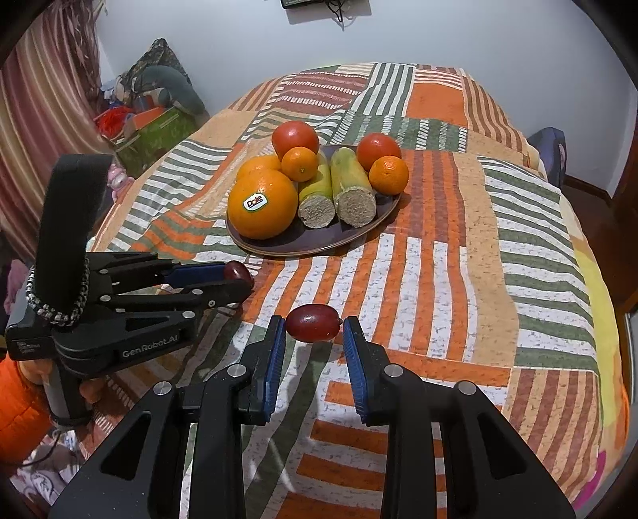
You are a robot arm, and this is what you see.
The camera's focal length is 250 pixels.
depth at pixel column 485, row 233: 0.180 metres
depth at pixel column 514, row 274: 0.152 metres
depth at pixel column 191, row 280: 0.181 metres
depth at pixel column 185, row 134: 1.309 metres
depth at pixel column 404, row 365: 0.126 metres
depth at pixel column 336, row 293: 0.172 metres
